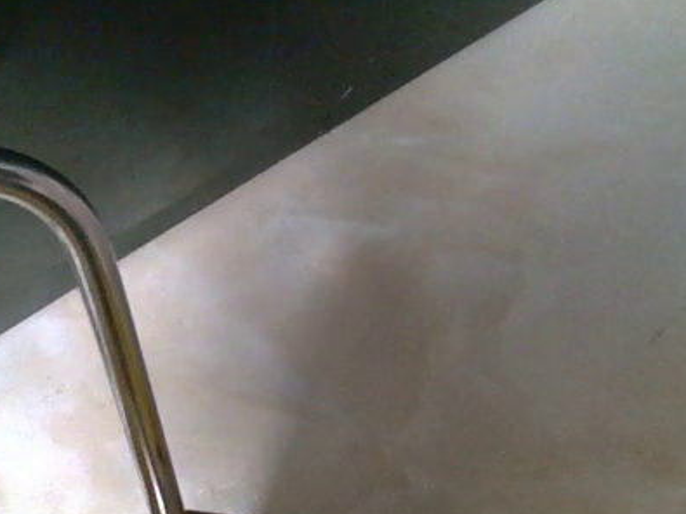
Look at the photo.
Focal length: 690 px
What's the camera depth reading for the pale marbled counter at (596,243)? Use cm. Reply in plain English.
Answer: The range from the camera to the pale marbled counter at (596,243) is 8.8 centimetres.
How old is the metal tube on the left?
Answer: Can't tell from the photo
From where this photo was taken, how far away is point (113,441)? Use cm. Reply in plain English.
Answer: Point (113,441) lies at roughly 11.2 centimetres from the camera.
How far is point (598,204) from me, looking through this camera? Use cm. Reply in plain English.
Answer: The camera sees point (598,204) at a depth of 8.8 centimetres.
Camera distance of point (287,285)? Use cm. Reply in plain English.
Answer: The camera is separated from point (287,285) by 10.2 centimetres.
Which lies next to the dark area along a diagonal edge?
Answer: The pale, mottled surface
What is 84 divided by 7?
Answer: 84 divided by 7 is 12.
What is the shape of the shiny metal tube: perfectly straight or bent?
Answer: Bent
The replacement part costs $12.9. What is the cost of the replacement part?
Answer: The replacement part costs $12.9.
